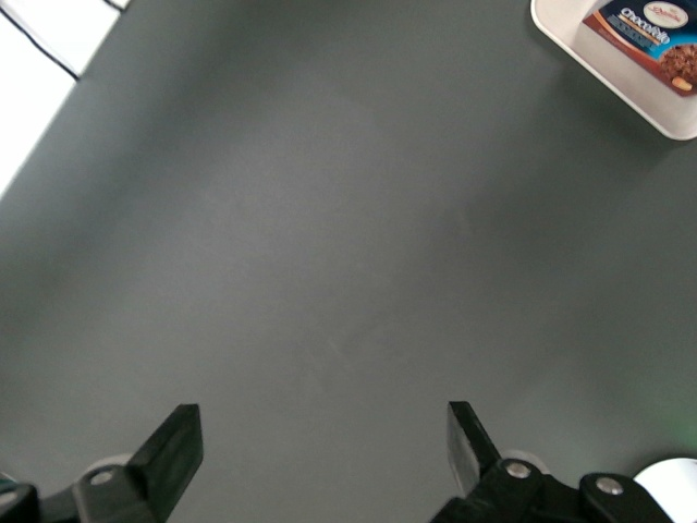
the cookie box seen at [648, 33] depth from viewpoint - 43 cm.
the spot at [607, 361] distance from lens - 55 cm.
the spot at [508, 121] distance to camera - 52 cm.
